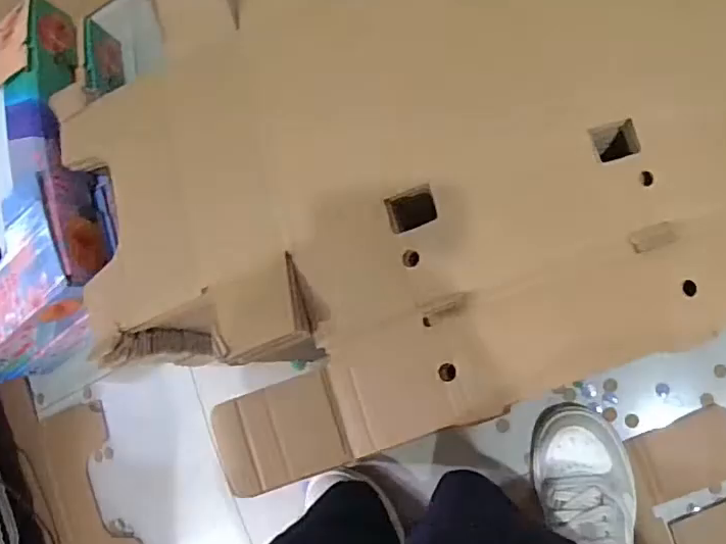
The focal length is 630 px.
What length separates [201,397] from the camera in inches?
29.08

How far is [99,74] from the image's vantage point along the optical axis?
755 millimetres

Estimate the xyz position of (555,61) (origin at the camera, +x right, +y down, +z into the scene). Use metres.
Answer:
(0.155, -0.189, 0.512)

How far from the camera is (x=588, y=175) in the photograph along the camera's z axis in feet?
1.574

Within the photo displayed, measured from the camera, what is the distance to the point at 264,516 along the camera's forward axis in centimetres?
71.0

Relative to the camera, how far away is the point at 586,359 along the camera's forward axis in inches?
17.68

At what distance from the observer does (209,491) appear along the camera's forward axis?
721mm

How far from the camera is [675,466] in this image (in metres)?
0.571

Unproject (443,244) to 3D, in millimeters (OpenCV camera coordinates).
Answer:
(65, -22, 503)

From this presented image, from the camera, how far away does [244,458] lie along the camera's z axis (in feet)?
1.633

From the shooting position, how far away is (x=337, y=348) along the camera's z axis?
51.2 cm

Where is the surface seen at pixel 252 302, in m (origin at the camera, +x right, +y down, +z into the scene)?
(-0.096, 0.023, 0.534)
